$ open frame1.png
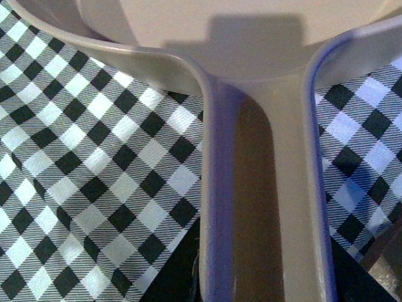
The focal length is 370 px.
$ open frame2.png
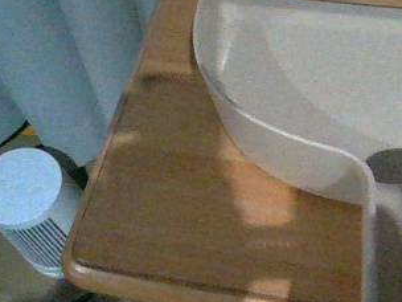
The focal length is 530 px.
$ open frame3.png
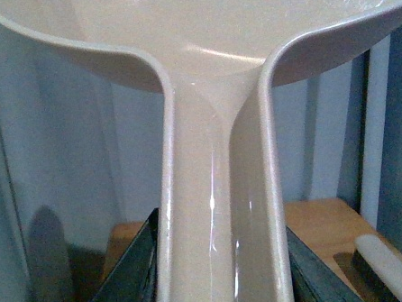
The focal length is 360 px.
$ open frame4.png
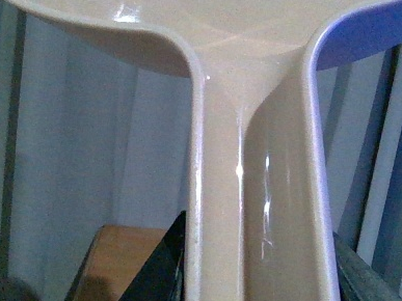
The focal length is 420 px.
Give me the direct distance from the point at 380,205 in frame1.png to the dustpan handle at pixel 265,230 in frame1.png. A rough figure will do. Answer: 86mm
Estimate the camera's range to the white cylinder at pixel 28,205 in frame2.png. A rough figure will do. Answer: 660mm
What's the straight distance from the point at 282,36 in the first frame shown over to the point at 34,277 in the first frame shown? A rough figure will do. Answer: 158mm
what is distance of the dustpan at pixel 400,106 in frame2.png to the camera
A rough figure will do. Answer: 312mm
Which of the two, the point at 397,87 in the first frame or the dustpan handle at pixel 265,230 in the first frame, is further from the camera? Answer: the point at 397,87 in the first frame
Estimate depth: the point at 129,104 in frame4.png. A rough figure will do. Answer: 740mm
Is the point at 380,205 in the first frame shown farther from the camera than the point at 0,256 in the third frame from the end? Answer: no
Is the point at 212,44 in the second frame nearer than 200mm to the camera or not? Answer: no
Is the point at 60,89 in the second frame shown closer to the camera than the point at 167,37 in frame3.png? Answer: no
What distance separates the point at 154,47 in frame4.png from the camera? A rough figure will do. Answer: 105mm
